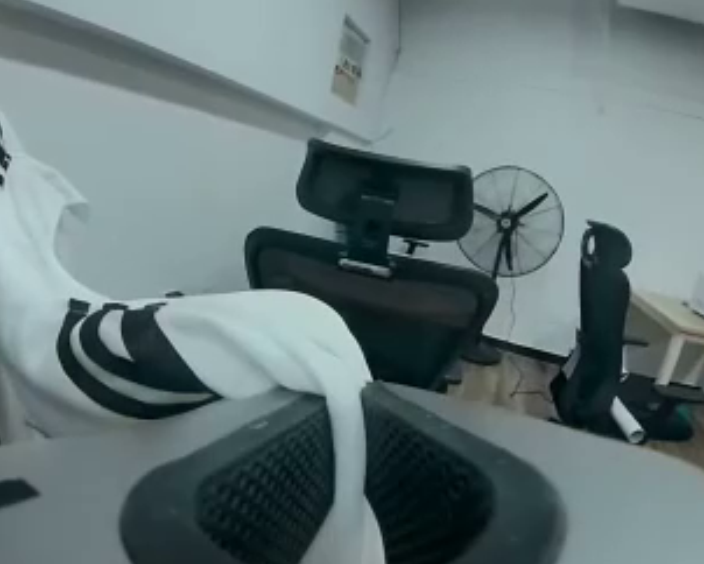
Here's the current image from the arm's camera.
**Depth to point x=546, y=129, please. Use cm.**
238.4 cm

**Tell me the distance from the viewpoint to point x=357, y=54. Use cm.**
227.3 cm

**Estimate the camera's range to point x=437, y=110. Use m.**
2.688 m

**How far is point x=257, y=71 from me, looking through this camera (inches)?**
58.9 in

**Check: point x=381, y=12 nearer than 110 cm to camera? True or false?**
false

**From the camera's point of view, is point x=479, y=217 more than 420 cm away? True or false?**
false

